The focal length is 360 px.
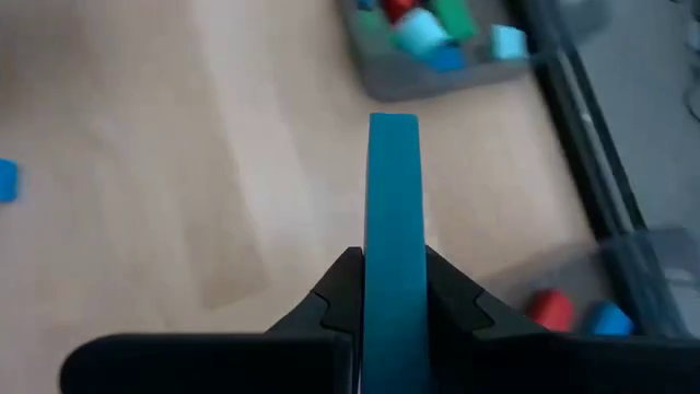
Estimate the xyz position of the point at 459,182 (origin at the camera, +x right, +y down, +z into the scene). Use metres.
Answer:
(0.096, -0.015, 0.312)

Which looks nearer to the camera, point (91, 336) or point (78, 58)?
point (91, 336)

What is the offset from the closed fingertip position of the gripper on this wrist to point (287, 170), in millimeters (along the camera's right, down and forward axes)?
(-60, -41, 166)

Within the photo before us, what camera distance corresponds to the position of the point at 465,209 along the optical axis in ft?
1.012

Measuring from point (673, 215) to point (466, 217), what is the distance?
0.775ft

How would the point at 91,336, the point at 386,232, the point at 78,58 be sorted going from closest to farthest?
the point at 386,232, the point at 91,336, the point at 78,58

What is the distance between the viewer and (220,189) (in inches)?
10.26

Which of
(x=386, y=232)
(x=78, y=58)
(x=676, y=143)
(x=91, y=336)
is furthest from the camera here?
(x=676, y=143)

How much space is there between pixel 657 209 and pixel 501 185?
17.6cm

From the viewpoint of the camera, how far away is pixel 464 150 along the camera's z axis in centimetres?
31.8

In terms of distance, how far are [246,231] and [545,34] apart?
0.325 metres

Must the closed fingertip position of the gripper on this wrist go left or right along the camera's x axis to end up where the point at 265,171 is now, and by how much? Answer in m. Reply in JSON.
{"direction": "left", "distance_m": 0.076}

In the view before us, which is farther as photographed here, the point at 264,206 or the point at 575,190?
the point at 575,190

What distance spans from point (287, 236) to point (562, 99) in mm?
288

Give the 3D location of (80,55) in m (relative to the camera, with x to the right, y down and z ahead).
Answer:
(-0.194, -0.103, 0.252)

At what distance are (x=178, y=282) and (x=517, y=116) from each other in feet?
1.066

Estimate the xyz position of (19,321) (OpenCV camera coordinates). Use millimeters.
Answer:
(-205, 76, 217)

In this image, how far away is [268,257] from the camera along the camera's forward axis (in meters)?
0.261

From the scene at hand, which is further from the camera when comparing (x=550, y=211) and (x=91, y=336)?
(x=550, y=211)

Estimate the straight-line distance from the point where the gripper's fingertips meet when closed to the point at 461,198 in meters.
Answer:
0.219

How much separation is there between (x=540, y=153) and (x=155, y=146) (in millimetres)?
334

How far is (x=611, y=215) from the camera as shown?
12.80 inches

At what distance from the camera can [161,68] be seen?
0.265 meters

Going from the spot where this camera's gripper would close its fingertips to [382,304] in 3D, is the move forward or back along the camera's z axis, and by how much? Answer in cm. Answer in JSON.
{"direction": "back", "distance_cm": 3.5}

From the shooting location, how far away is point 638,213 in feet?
1.080

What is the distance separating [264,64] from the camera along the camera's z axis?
11.23 inches

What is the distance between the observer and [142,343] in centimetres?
3.6
